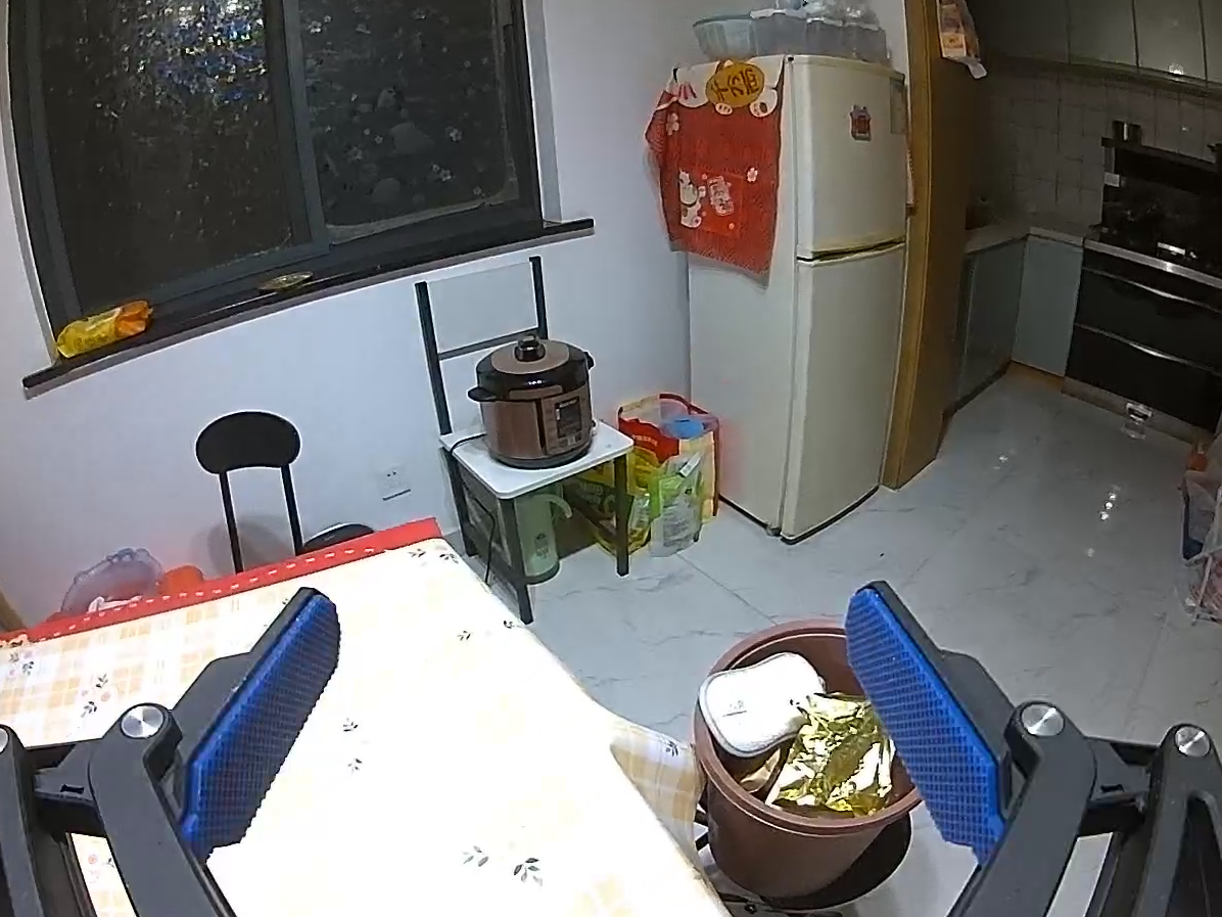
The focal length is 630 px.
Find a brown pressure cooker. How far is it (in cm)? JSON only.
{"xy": [535, 402], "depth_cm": 141.7}
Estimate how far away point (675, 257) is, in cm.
200.2
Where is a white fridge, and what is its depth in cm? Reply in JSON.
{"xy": [806, 303], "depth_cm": 149.0}
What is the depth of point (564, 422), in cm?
146.0
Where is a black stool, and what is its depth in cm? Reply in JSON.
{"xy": [249, 446], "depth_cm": 112.9}
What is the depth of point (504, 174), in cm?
176.2
